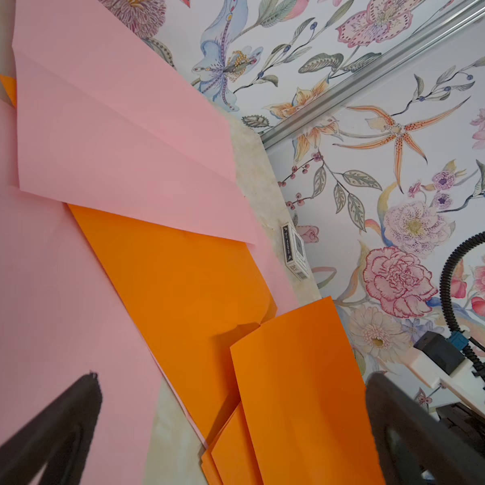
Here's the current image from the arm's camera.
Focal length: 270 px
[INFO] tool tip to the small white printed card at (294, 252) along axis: 15 inches
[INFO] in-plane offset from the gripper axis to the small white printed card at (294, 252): 4 inches right, 6 inches down
